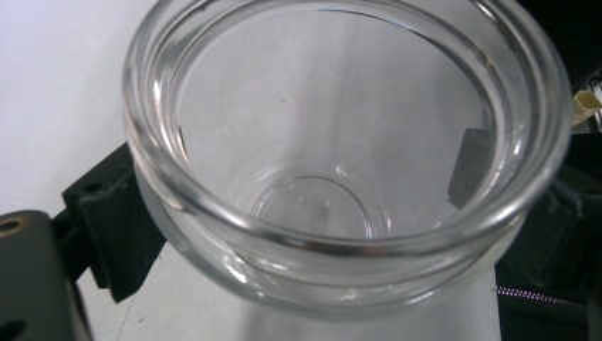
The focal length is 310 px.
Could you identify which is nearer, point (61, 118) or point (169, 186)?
point (169, 186)

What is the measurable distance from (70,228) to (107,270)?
0.013 m

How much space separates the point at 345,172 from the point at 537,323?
0.136 m

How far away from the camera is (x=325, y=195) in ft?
0.604

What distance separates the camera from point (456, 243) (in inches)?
2.52

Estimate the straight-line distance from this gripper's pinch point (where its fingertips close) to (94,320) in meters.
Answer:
0.150

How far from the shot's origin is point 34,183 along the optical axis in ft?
0.629

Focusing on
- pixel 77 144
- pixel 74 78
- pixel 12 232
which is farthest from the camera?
pixel 74 78

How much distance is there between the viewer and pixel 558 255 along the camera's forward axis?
67 millimetres

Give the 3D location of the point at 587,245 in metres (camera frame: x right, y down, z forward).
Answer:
(0.062, 0.016, 0.066)

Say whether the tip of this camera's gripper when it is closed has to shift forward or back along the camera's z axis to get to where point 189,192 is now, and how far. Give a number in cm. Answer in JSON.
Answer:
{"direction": "back", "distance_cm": 4.2}

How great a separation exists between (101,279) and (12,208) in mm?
167

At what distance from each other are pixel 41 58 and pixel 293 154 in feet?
0.719

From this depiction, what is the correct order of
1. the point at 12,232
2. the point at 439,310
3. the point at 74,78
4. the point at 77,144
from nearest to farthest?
the point at 12,232
the point at 439,310
the point at 77,144
the point at 74,78

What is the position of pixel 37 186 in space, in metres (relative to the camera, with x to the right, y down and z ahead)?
(-0.165, 0.010, 0.191)

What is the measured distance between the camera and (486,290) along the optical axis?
18.0cm

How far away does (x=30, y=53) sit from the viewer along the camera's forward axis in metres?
0.241

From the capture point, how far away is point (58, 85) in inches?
8.98

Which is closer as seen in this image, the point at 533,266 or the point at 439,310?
the point at 533,266

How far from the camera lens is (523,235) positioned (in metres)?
0.075

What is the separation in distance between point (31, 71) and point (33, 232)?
240mm

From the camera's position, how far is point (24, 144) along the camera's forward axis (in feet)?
0.669

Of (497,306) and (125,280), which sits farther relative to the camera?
(497,306)

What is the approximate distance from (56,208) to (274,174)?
135mm

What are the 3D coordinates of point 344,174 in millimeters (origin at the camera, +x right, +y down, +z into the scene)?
(26, 2, 187)

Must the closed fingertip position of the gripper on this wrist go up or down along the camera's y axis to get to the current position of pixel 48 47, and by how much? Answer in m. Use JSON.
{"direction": "up", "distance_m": 0.094}

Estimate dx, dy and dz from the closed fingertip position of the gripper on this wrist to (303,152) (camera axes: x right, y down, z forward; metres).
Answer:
(-0.004, -0.006, 0.078)
